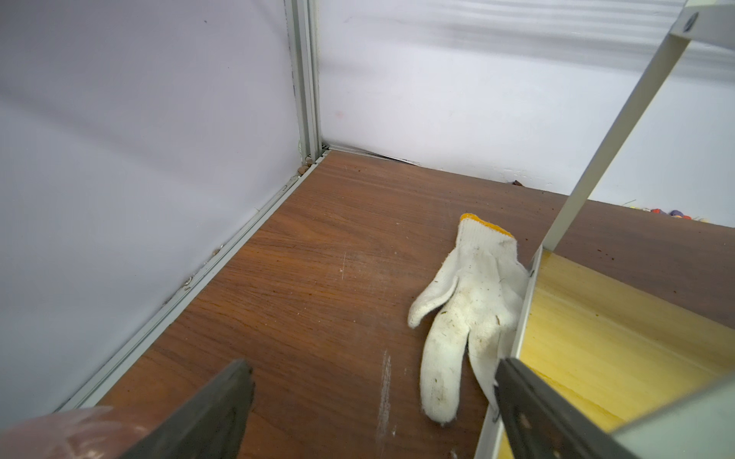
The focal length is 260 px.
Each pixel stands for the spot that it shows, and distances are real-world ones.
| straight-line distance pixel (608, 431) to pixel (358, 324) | 18 cm |
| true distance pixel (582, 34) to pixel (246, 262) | 48 cm |
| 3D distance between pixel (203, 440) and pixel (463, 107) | 45 cm |
